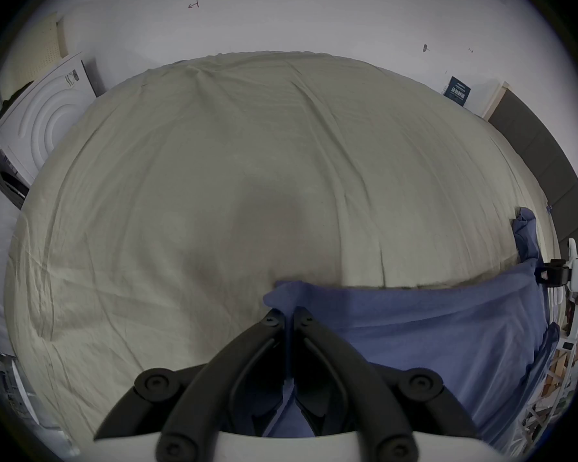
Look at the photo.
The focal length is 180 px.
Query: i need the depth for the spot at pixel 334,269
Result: 121 mm
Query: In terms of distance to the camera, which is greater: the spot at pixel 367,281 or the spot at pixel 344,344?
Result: The spot at pixel 367,281
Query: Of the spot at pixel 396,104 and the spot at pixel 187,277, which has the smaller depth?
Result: The spot at pixel 187,277
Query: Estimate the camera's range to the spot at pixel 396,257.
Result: 126 mm
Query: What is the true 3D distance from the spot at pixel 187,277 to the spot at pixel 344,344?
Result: 105 mm
